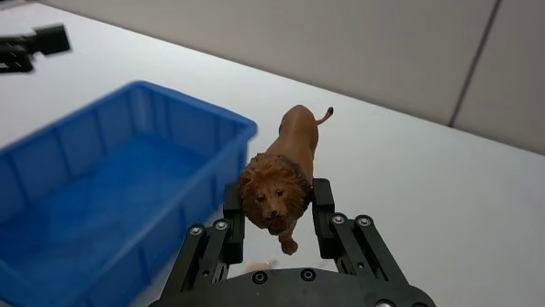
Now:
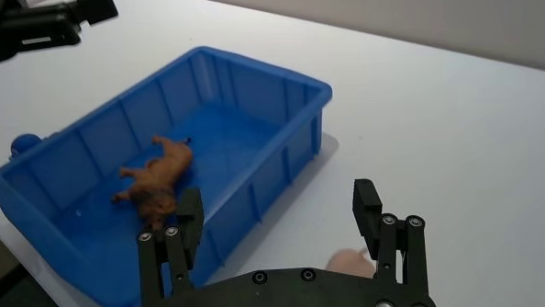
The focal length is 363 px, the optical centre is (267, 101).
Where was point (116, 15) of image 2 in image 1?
[69, 48]
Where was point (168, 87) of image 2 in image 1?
[104, 117]
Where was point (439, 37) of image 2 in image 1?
[351, 86]
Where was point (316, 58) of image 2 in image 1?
[245, 98]
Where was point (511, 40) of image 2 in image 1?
[405, 93]
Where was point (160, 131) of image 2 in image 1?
[92, 159]
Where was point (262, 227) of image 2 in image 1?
hidden
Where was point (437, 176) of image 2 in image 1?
[342, 204]
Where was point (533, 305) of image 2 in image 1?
out of view
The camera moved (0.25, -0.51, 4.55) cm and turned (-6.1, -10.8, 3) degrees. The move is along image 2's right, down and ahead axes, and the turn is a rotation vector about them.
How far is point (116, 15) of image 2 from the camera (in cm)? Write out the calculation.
Same point in image 1: (69, 48)
Lens distortion: small
Without the rotation = (69, 48) rotated by (6.1, 10.8, -3) degrees = (144, 22)
Parallax in x = 144 - 116 = 28 px
Pixels from centre = 144 - 267 = -123 px
Depth = (focal length * move right - pixels from centre * move ahead) / parallax = (363 * 0.25 - (-123) * 4.55) / 28 = (90.75 - (-559.65)) / 28 = 650.4 / 28 = 23.2 cm
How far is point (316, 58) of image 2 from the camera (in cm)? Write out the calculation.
Same point in image 1: (245, 98)
Lens distortion: small
Without the rotation = (245, 98) rotated by (6.1, 10.8, -3) degrees = (313, 58)
Parallax in x = 313 - 316 = -3 px, too small to triangulate
Depth by eye ~ 50.2 cm
